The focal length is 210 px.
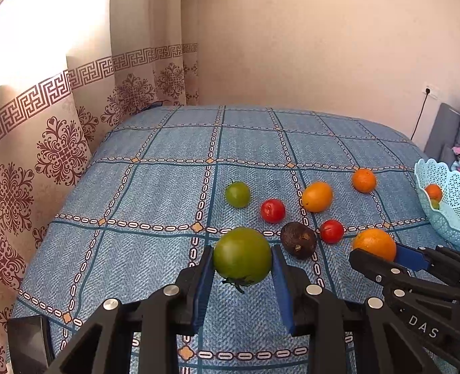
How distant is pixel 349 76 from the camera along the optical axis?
36.14 inches

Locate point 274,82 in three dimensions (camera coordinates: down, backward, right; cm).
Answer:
(-57.8, -102.2, 23.7)

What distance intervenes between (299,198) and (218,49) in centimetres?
101.8

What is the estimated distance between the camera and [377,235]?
13.3 centimetres

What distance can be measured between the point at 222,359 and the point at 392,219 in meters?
0.280

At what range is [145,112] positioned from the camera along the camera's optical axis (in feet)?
1.622

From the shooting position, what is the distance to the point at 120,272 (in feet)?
0.576

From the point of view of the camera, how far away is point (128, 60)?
0.462 m

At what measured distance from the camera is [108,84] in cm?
37.4

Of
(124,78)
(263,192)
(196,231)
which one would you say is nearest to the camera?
(196,231)

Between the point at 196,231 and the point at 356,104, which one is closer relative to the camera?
the point at 196,231

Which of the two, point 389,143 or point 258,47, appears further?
point 258,47

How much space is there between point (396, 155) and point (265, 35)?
902 mm

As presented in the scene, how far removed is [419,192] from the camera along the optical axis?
8.39 inches

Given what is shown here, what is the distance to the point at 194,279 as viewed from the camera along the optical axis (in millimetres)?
84

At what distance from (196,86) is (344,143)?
89.4cm

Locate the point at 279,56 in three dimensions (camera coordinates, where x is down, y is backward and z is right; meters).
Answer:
(-0.703, -0.920, 0.249)
